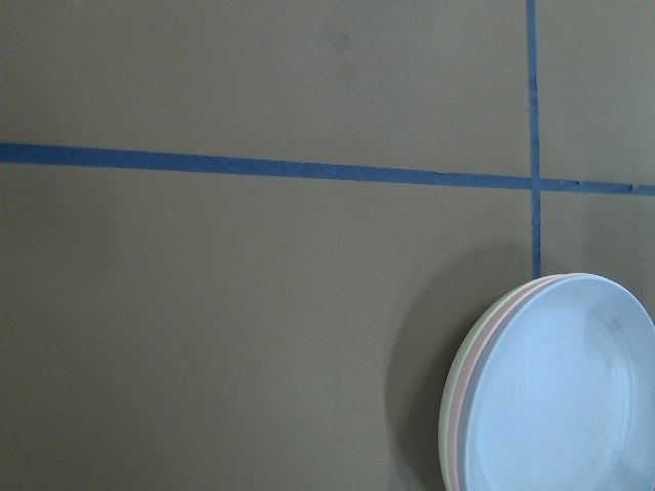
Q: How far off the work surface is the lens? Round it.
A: It's 0.29 metres up.
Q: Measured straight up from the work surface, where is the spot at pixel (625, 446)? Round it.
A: Its height is 0.02 metres.
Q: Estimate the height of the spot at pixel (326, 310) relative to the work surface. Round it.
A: Its height is 0.00 metres.
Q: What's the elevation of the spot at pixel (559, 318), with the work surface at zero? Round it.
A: Its height is 0.02 metres.
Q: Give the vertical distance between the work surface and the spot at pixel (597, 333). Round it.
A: It's 0.02 metres up.
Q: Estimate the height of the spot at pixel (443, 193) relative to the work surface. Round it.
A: It's 0.00 metres up.
